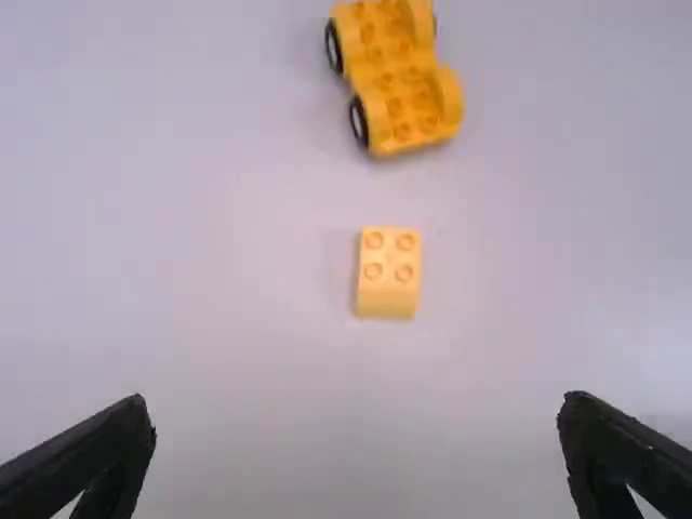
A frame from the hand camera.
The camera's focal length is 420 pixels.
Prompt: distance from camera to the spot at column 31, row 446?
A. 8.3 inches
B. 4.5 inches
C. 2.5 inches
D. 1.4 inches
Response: A

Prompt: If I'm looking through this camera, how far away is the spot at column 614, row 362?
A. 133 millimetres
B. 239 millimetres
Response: B

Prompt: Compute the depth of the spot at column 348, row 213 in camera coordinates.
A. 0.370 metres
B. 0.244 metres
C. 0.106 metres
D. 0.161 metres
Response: B

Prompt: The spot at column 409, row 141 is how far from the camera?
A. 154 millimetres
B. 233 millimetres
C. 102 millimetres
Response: B

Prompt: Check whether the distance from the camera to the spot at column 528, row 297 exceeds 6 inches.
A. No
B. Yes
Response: B

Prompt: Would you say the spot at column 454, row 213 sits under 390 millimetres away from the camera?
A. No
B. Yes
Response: B

